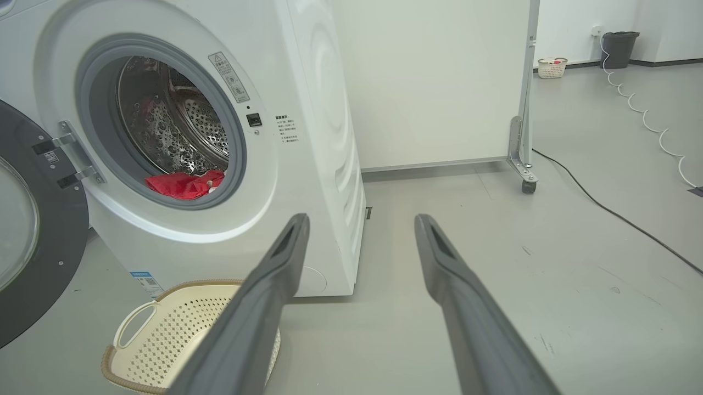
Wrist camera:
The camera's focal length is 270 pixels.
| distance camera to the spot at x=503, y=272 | 632 mm |
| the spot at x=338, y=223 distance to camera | 539 mm |
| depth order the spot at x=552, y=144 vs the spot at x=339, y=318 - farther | The spot at x=552, y=144 |
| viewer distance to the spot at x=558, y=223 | 737 mm |
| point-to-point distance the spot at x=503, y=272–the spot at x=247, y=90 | 662 mm |
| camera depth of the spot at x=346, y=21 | 796 mm |
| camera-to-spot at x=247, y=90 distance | 407 mm |
